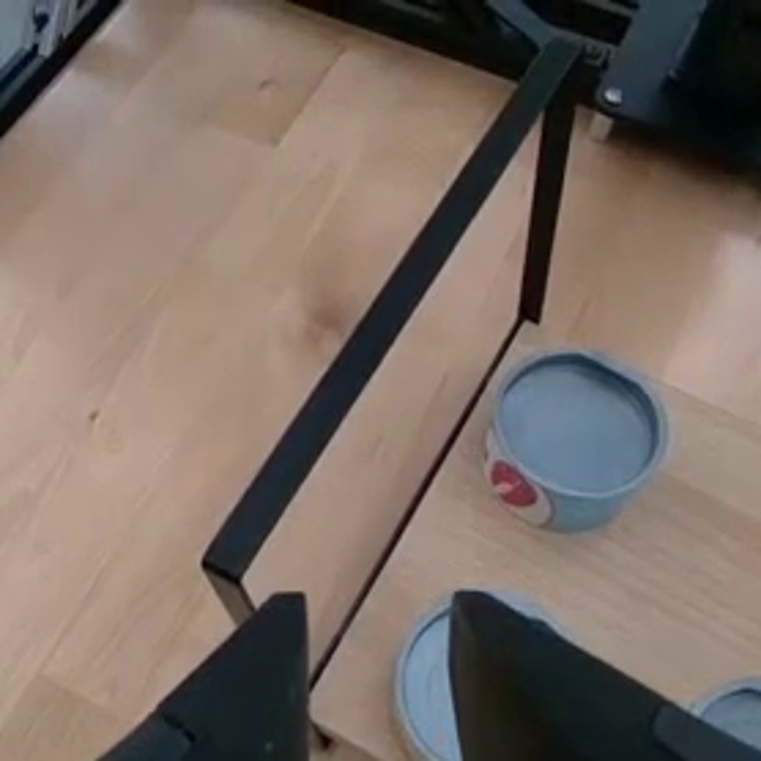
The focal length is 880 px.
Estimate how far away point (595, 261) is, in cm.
44.3
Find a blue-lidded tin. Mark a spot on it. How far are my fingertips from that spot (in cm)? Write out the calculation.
Where the fingertips would meet: pixel (389, 642), depth: about 10.9 cm
Blue-lidded tin: pixel (576, 442), depth: about 33.1 cm
Ahead = object depth - fingertip depth = 33.1 - 10.9 = 22.2 cm
Right of the fingertips: about 9.2 cm
Down from the fingertips: about -3.8 cm
Straight-line distance = sqrt(ahead^2 + right^2 + down^2) = sqrt(22.2^2 + 9.2^2 + (-3.8)^2) = 24.3 cm
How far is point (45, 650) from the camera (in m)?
0.37
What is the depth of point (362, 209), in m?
0.46
